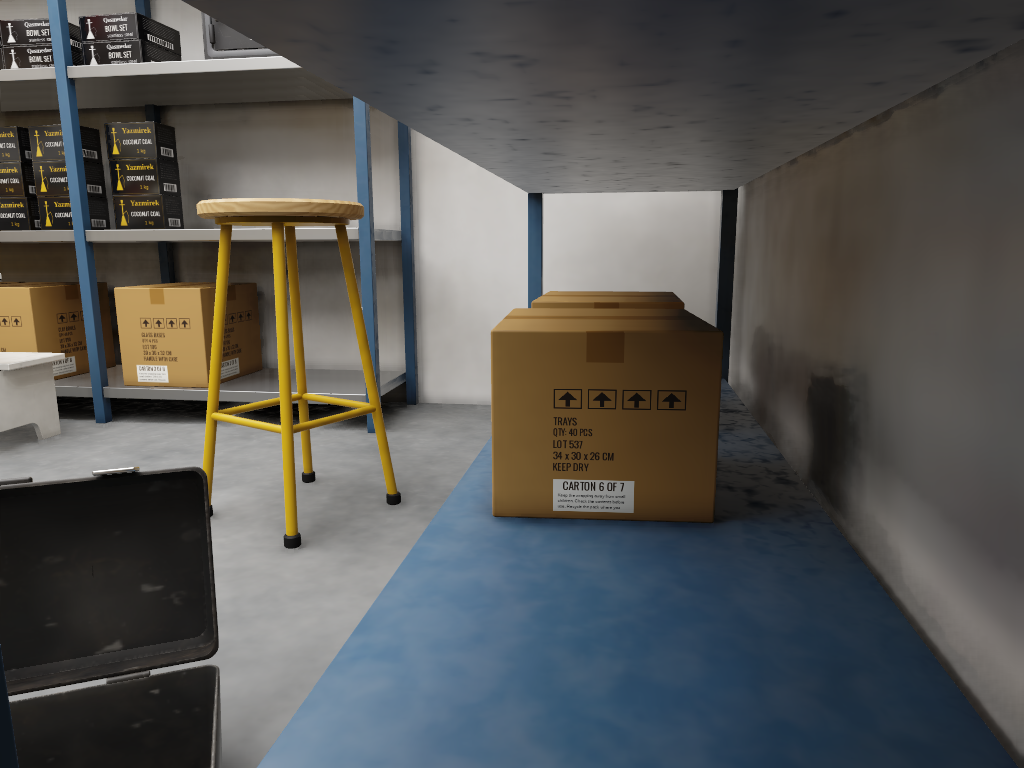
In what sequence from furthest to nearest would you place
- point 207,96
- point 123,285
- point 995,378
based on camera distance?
point 123,285, point 207,96, point 995,378

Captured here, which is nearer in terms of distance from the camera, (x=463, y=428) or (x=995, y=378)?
(x=995, y=378)

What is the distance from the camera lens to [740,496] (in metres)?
1.069

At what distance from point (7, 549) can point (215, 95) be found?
2.052 metres

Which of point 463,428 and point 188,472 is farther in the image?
point 463,428

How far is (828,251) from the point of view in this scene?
3.716 ft

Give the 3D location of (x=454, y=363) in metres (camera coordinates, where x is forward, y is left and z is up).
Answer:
(2.595, 0.208, 0.074)

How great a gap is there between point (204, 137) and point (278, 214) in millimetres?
1558

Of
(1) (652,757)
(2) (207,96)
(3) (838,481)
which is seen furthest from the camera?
(2) (207,96)

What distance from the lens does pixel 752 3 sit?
45.0cm

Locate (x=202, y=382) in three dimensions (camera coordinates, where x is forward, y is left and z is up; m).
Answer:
(2.309, 0.995, 0.005)

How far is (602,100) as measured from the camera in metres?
0.746

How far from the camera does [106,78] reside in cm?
216.0

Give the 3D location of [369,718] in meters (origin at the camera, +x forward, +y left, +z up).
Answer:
(0.568, 0.113, -0.265)

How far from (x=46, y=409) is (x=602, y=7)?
7.436 ft

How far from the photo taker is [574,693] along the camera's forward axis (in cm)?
59.9

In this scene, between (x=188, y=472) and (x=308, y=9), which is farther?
(x=188, y=472)

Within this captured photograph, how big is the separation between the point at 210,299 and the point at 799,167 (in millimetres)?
1796

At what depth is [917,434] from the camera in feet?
2.547

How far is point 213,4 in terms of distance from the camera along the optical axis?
1.468 feet

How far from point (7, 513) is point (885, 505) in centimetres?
99.2

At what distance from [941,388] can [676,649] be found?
1.223ft

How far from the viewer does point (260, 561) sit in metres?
1.309
